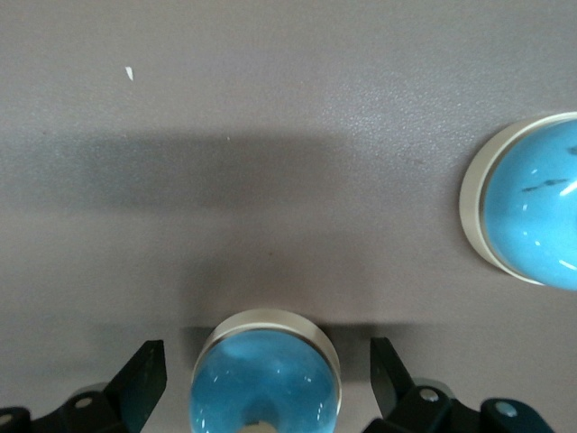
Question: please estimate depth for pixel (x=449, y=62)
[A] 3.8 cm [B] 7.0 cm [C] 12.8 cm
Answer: C

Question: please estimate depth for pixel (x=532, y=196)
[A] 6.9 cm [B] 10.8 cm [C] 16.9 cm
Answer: B

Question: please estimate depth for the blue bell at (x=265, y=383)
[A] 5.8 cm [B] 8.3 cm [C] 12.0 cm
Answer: C

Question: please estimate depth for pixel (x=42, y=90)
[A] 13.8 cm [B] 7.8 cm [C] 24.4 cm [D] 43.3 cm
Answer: A

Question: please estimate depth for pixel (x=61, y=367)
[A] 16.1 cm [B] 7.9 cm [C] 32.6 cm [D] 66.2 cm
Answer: A

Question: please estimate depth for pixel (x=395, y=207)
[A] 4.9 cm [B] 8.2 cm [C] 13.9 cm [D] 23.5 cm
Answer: C

